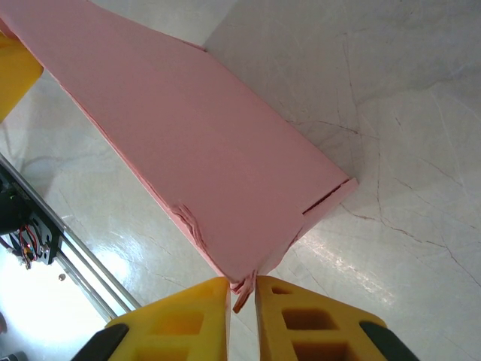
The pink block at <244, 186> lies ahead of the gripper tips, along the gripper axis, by 1.0 in.
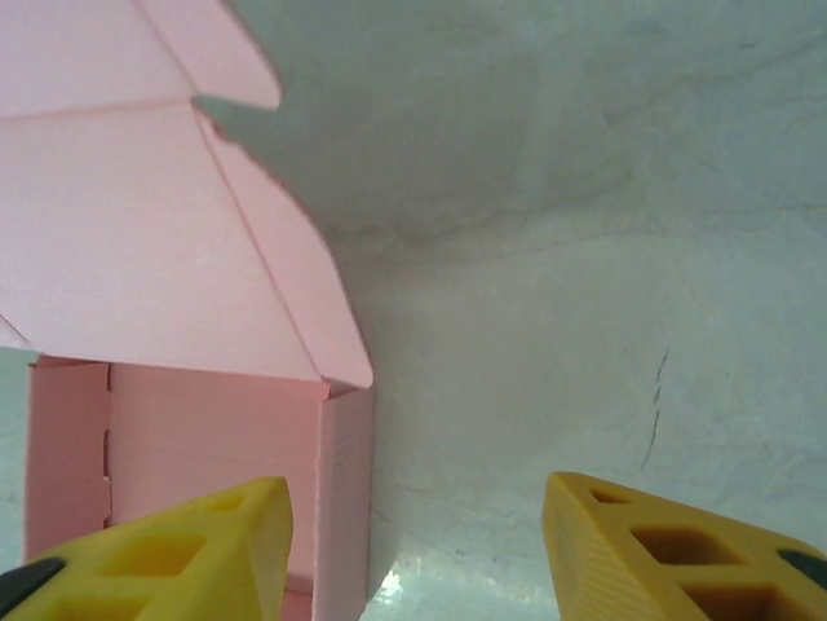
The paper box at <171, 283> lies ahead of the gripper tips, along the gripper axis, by 3.3 in.
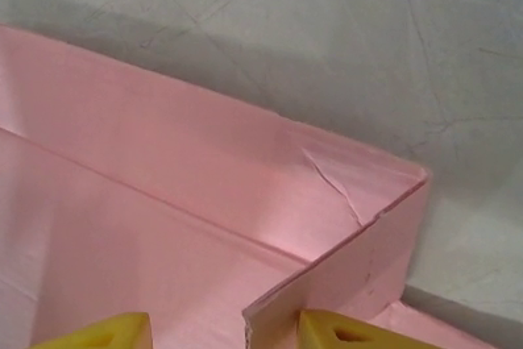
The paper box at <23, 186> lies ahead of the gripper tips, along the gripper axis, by 3.4 in.
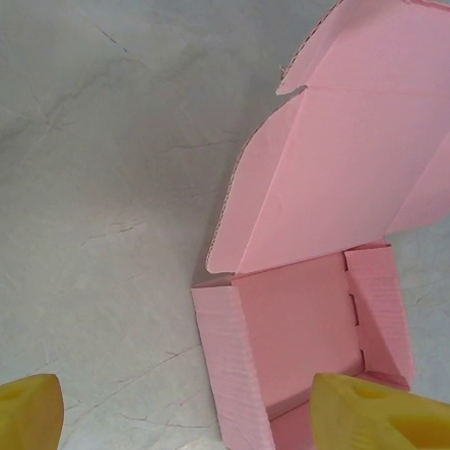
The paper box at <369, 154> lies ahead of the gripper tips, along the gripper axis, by 5.7 in.
